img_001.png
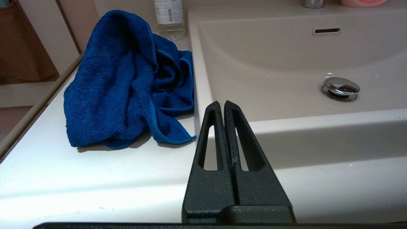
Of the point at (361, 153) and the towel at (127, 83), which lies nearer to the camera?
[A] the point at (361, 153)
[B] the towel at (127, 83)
A
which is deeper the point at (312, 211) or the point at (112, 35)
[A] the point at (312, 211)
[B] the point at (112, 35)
B
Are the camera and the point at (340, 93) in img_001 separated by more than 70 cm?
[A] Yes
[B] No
B
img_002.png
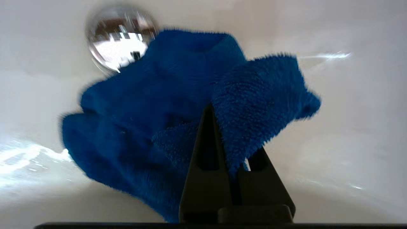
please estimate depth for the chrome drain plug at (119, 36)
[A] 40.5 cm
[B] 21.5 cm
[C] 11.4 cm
B
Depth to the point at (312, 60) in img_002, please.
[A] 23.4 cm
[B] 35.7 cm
A
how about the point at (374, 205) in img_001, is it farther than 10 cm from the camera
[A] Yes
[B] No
A
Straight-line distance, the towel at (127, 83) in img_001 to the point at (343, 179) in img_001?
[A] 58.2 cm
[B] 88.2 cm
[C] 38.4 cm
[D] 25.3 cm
D
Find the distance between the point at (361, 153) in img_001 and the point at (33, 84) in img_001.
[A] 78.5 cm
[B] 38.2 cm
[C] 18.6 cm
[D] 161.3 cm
A
